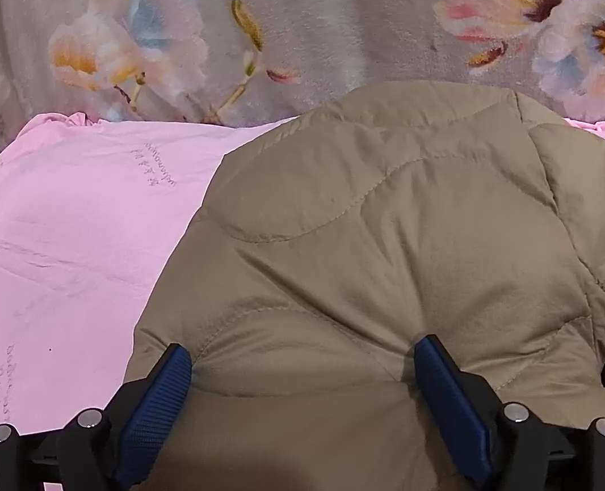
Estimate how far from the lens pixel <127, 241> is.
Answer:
27.0 cm
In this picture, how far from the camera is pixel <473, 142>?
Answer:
13.6 cm
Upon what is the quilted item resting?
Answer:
On the pink sheet.
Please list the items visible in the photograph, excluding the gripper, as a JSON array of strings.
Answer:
["olive-tan quilted padded item", "pink sheet", "grey floral fabric"]
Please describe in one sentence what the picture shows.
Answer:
A gripper with two dark-blue-padded fingers is positioned at an olive-tan quilted item lying on a pink sheet, with grey floral fabric in the background.
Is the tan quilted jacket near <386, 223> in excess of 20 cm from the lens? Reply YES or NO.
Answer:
NO
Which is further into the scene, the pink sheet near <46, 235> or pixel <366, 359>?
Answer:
the pink sheet near <46, 235>
